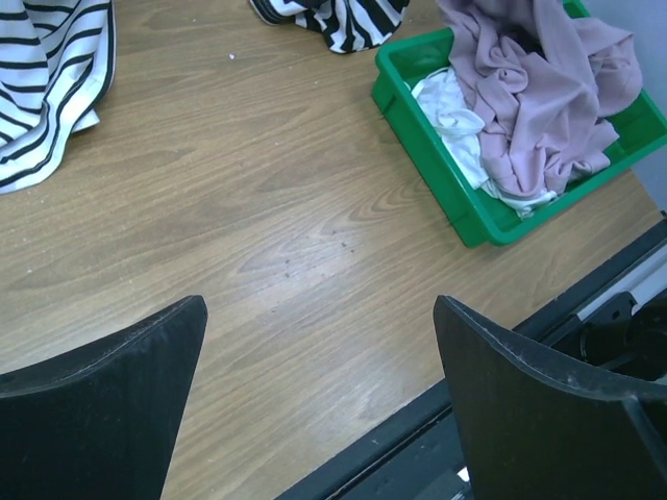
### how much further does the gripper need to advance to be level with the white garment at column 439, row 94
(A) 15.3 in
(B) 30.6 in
A

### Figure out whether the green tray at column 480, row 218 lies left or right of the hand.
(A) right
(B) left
A

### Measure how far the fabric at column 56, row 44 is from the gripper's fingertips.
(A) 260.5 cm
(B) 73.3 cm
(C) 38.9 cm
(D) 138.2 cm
C

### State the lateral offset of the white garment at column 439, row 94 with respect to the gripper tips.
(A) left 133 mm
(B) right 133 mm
B

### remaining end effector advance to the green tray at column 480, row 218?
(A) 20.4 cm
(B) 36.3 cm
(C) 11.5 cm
A

